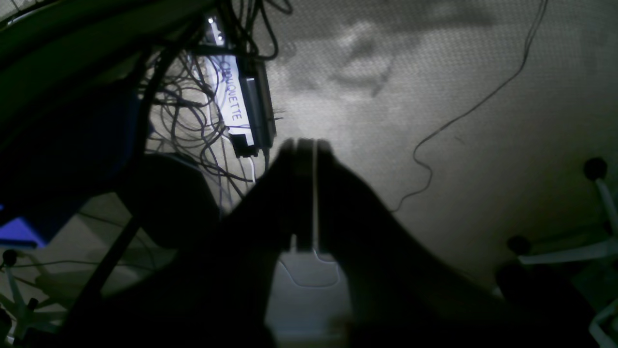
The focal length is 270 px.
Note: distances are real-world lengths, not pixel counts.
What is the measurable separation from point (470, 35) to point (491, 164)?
416 mm

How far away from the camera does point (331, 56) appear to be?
2.090 ft

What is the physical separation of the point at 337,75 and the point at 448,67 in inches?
10.87

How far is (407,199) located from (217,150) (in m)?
0.64

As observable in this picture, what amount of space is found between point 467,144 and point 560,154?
314 mm

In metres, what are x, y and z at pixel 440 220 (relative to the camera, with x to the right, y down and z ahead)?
(0.481, 0.167, 0.971)

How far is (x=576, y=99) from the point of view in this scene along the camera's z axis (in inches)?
27.88

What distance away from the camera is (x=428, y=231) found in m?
1.00

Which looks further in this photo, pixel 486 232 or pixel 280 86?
pixel 486 232

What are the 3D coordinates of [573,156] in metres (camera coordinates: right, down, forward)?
(0.831, -0.056, 0.821)

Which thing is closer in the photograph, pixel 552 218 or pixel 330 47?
pixel 330 47

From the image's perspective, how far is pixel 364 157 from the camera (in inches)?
31.84

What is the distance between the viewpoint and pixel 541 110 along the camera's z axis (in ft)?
2.38

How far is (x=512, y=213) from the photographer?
0.96 meters

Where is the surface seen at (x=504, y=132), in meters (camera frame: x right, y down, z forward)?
(0.565, -0.121, 0.764)

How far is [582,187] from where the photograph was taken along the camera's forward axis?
895 millimetres

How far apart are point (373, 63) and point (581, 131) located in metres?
0.67

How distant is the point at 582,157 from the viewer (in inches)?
32.37

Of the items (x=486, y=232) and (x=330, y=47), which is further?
(x=486, y=232)

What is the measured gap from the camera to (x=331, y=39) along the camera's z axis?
61.3 cm

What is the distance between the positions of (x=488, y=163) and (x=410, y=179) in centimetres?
24.4
